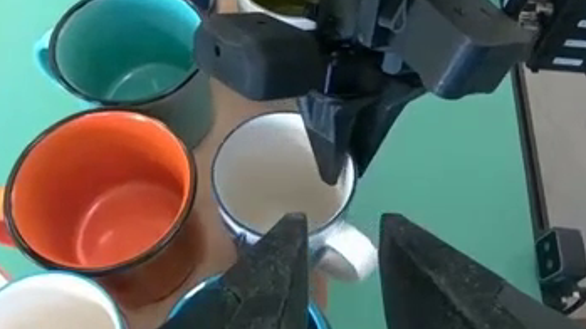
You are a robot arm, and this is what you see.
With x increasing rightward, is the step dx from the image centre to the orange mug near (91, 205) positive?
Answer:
No
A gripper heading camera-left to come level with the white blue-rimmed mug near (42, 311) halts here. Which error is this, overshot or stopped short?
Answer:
Stopped short
